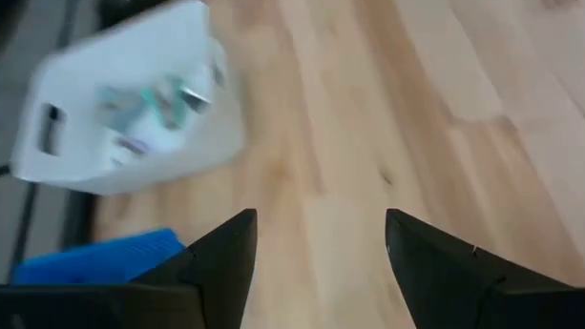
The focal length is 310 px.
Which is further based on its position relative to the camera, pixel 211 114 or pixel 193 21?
pixel 193 21

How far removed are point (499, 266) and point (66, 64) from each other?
395mm

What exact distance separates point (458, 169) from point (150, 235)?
0.783 ft

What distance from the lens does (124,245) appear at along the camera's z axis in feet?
0.78

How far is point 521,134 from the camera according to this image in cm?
23.0

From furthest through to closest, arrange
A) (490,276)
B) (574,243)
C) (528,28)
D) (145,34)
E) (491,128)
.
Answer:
1. (145,34)
2. (528,28)
3. (491,128)
4. (574,243)
5. (490,276)

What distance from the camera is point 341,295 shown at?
8.98 inches

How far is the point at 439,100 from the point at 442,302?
0.739 feet

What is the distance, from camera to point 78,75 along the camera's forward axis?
33.0cm

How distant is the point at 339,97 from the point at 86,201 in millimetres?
283

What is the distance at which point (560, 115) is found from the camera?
0.744ft

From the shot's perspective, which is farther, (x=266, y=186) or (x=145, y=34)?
(x=145, y=34)

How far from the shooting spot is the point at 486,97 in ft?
0.82

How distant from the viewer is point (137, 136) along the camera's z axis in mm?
340

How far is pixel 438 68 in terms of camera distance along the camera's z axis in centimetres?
27.1

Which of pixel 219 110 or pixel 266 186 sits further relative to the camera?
pixel 266 186

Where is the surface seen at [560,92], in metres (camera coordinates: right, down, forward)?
(0.205, -0.055, 0.233)

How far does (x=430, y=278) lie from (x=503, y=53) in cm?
26.1

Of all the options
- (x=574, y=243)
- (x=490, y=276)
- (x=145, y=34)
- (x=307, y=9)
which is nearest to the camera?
(x=490, y=276)

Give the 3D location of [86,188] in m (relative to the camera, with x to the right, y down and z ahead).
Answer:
(-0.198, 0.023, 0.295)

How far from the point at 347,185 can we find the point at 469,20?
189 mm

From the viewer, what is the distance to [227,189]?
29.1 centimetres

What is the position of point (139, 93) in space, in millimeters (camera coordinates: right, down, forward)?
(-175, -81, 355)
